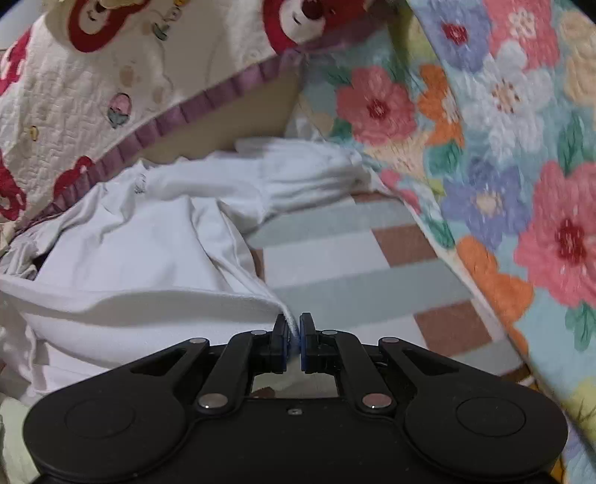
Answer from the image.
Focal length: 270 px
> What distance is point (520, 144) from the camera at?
approx. 239 millimetres
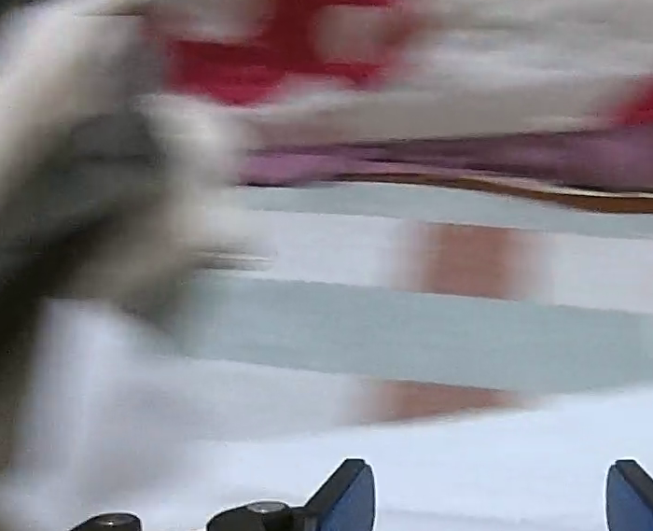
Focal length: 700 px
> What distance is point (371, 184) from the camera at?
approx. 454 millimetres
